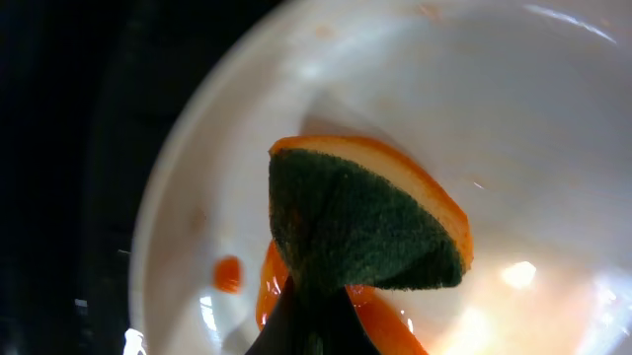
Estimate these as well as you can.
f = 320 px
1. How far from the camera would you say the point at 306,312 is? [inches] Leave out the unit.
2.8
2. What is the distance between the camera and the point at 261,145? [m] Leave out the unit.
0.095
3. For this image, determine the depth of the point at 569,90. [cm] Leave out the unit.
9.5
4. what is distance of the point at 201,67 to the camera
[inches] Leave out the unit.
3.5
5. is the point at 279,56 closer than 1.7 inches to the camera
no
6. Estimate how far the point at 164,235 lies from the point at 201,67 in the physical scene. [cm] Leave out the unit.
5.1
